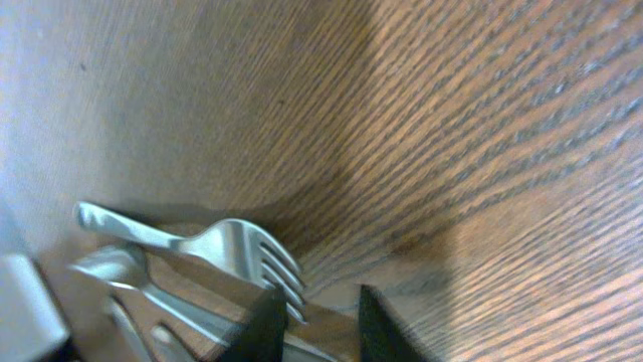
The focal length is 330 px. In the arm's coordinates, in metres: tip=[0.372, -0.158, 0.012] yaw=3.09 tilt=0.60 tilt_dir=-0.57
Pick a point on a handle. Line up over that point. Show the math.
Handle: pixel (96, 219)
Where the gripper would land: (350, 272)
Gap right in the picture ≈ -0.172 m
Gap up in the picture ≈ -0.006 m (measured in the arm's xy plane; from this camera angle, the point appears above the landing spot)
Picture right, in the arm's axes = (cos(yaw), sin(yaw)) = (cos(3.09), sin(3.09)) = (-0.999, 0.052)
Picture up, in the arm's axes = (-sin(yaw), cos(yaw)) = (-0.052, -0.999)
Move = gap right × picture right + gap up × picture up = -0.172 × (-0.999, 0.052) + (-0.006) × (-0.052, -0.999) = (0.172, -0.003) m
Target = tip + move = (0.372, -0.158) + (0.172, -0.003) = (0.544, -0.161) m
Length of the move = √(0.172² + (-0.003)²) = 0.172 m
Lined up before the move (within 0.02 m)? 0.172 ≥ 0.02, so no
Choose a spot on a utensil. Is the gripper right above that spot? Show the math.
Utensil: pixel (235, 245)
Where the gripper would land: (350, 272)
Gap right in the picture ≈ -0.054 m
Gap up in the picture ≈ -0.001 m
Picture right, in the arm's axes = (cos(yaw), sin(yaw)) = (cos(3.09), sin(3.09)) = (-0.999, 0.052)
Picture up, in the arm's axes = (-sin(yaw), cos(yaw)) = (-0.052, -0.999)
Move = gap right × picture right + gap up × picture up = -0.054 × (-0.999, 0.052) + (-0.001) × (-0.052, -0.999) = (0.054, -0.002) m
Target = tip + move = (0.372, -0.158) + (0.054, -0.002) = (0.426, -0.160) m
Length of the move = √(0.054² + (-0.002)²) = 0.054 m
Lined up (within 0.02 m)? 0.054 ≥ 0.02, so no
